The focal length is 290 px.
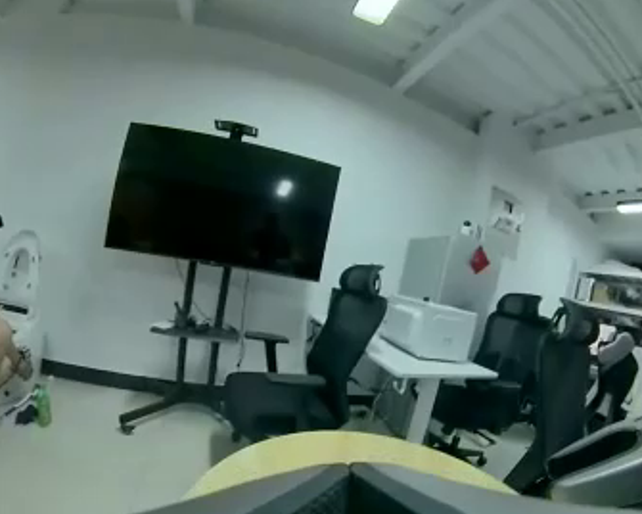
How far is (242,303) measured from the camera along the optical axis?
2.81 meters

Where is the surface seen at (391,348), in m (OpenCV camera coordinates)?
(0.459, 0.588, 1.775)

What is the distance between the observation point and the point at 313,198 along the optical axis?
7.862ft

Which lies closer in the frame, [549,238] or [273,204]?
[273,204]

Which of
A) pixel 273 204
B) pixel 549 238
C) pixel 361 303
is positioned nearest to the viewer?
pixel 361 303

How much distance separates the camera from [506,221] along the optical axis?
12.357 feet

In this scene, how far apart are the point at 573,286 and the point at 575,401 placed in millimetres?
5326

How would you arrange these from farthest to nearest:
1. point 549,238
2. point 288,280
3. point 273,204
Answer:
1. point 549,238
2. point 288,280
3. point 273,204

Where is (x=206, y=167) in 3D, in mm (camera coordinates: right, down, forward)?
(-893, -705, 2224)

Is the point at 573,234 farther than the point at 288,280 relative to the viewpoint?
Yes

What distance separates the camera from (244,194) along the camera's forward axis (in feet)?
7.46

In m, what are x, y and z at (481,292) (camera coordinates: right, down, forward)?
(1.684, 0.333, 2.741)

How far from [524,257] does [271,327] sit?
12.589 feet

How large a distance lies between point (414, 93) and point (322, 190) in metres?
2.55

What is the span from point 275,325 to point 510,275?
3425 millimetres

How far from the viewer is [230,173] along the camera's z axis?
7.429 feet

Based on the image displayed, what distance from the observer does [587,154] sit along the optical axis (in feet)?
11.92

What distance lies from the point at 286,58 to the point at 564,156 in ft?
15.22

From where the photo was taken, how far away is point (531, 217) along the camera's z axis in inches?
155.56

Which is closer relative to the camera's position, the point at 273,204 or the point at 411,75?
the point at 273,204

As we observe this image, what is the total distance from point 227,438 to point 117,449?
831 millimetres

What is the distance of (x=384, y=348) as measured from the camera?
1734 mm

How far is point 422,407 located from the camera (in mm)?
1529
